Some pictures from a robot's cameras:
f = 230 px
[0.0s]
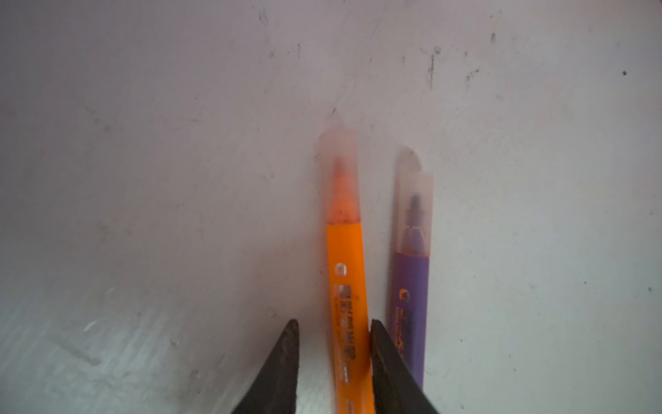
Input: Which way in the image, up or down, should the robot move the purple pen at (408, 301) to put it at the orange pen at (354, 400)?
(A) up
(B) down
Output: B
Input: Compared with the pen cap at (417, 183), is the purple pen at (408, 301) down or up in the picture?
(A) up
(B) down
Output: B
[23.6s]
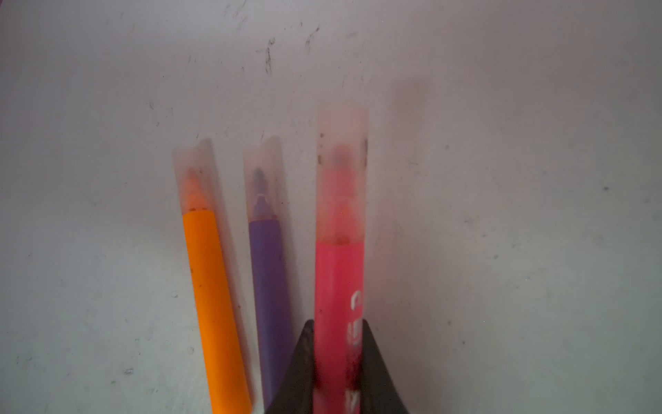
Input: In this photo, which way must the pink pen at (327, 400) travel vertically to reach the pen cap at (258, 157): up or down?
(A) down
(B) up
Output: B
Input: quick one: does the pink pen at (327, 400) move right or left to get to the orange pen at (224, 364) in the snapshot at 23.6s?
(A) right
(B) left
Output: B
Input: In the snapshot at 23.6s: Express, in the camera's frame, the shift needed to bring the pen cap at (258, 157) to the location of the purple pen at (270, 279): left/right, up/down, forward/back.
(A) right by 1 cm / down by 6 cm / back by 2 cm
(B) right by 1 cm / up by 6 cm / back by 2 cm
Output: A
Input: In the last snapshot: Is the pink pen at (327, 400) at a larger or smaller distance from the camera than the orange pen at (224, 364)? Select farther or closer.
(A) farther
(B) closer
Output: B
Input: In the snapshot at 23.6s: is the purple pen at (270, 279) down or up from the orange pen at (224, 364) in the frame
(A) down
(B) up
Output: B
